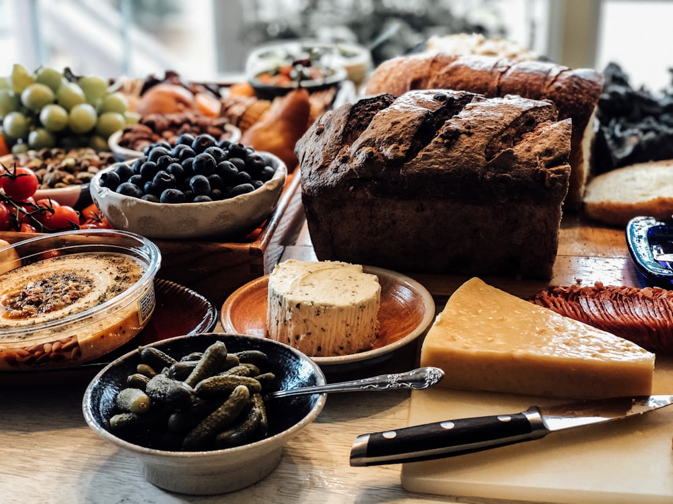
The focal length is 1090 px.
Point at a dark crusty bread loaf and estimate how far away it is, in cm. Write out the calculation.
Location: (438, 183)
Edges: (303, 181), (567, 185)
Span in pixels = √((567 − 303)² + (185 − 181)²) = 264 px
Real span ≈ 20.1 cm
Distance from the camera = focal length × real span / span in pixels = 1090 × 20.1 / 264 = 83.0 cm
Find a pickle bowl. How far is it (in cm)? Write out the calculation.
Location: (213, 459)
Edges: (94, 431), (324, 403)
Span in pixels = √((324 − 94)² + (431 − 403)²) = 232 px
Real span ≈ 13.8 cm
Distance from the camera = focal length × real span / span in pixels = 1090 × 13.8 / 232 = 64.8 cm
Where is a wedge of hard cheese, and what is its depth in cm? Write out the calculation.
Location: (529, 349)
Edges: (431, 328), (651, 375)
Span in pixels = √((651 − 431)² + (375 − 328)²) = 225 px
Real span ≈ 14.6 cm
Distance from the camera = focal length × real span / span in pixels = 1090 × 14.6 / 225 = 70.7 cm
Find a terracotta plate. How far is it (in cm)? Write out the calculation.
Location: (392, 314)
Edges: (221, 314), (433, 316)
Span in pixels = √((433 − 221)² + (316 − 314)²) = 212 px
Real span ≈ 15.1 cm
Distance from the camera = focal length × real span / span in pixels = 1090 × 15.1 / 212 = 77.6 cm
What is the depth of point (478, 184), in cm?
80.2
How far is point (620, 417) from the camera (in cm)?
67.2
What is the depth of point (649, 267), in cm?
81.0
